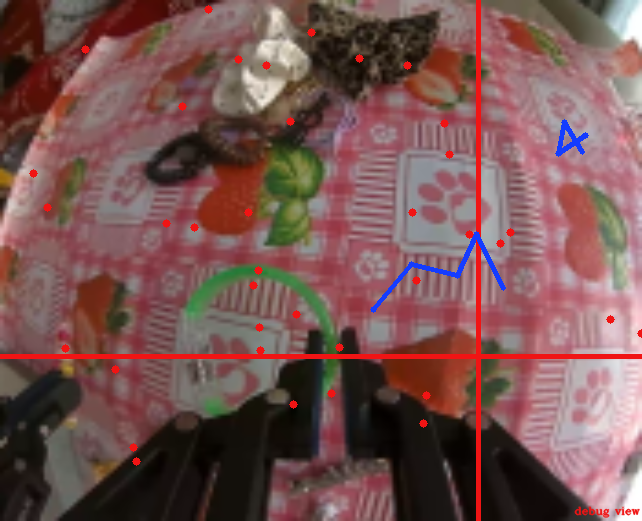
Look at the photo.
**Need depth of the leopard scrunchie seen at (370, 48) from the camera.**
176 millimetres

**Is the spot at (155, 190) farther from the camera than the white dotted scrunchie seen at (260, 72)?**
Yes

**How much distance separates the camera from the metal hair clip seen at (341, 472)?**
137 millimetres

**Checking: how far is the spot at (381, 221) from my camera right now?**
175 millimetres

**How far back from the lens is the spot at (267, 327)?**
169 millimetres

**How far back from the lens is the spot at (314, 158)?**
192 millimetres

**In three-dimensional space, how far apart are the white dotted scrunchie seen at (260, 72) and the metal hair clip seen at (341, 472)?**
266 millimetres

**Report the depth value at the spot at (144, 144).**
224 millimetres

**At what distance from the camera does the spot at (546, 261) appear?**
152 millimetres

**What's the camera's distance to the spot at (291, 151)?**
195 millimetres

